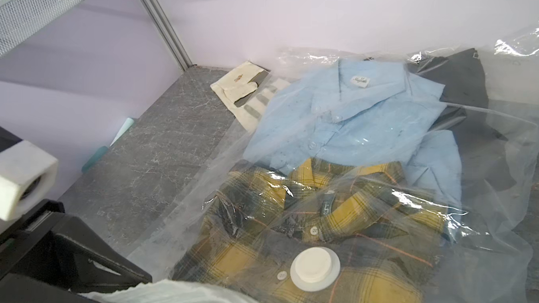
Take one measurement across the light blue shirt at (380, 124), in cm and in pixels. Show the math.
Real size ≈ 31.2 cm
Edge pixels: (268, 105), (454, 138)
Apparent size = √((454 - 268)² + (138 - 105)²) = 189 px
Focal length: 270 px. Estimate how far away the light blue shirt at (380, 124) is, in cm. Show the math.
Depth = focal length × real size / apparent size = 270 × 31.2 / 189 = 44.6 cm
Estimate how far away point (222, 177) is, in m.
0.519
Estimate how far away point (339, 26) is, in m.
0.522
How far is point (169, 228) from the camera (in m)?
0.493
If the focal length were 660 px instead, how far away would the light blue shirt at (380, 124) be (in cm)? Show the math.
Depth = focal length × real size / apparent size = 660 × 31.2 / 189 = 109.0 cm
